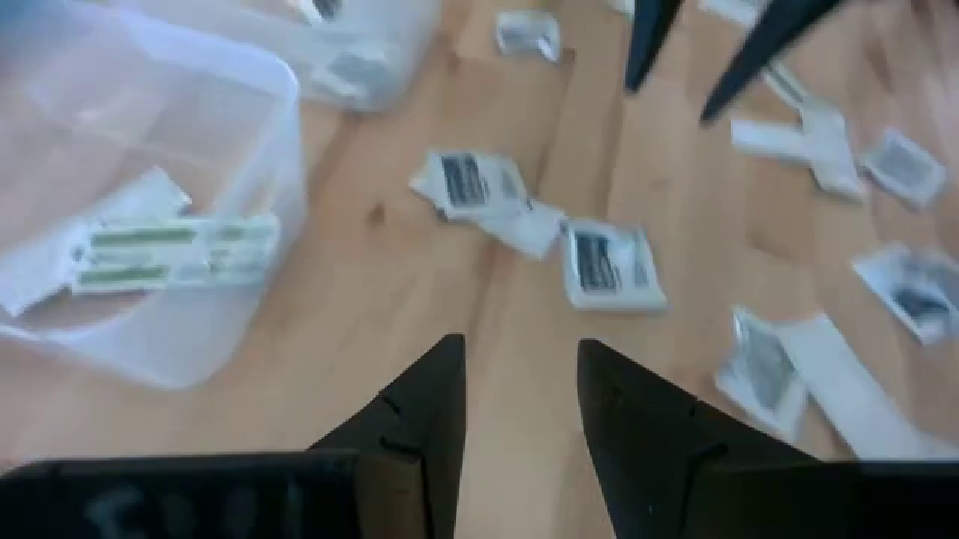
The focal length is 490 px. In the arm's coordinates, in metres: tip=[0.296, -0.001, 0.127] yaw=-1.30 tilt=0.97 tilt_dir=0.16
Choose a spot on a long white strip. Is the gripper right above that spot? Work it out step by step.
Long white strip: at (880, 434)
Spot straight below the gripper: (464, 479)
Offset right in the picture ≈ 0.208 m
Offset up in the picture ≈ 0.024 m
Picture right, in the arm's axes = (cos(yaw), sin(yaw)) = (cos(-1.30), sin(-1.30)) = (0.267, -0.964)
Picture up, in the arm's axes = (-sin(yaw), cos(yaw)) = (0.964, 0.267)
Move = offset right · picture right + offset up · picture up = 0.208 · (0.267, -0.964) + 0.024 · (0.964, 0.267) = (0.079, -0.194) m
New position = tip + move = (0.296, -0.001) + (0.079, -0.194) = (0.375, -0.195) m
Distance to move = √(0.079² + (-0.194)²) = 0.209 m
Lined up (within 0.02 m)? 0.209 ≥ 0.02, so no
